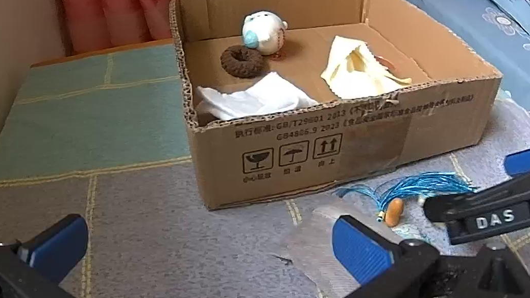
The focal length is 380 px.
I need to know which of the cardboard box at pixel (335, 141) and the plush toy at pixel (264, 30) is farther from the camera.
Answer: plush toy
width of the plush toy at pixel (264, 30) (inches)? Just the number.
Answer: 1.8
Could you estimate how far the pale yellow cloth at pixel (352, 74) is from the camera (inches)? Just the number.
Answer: 11.8
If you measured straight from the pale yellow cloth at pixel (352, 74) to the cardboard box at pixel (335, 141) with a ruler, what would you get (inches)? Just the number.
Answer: 3.3
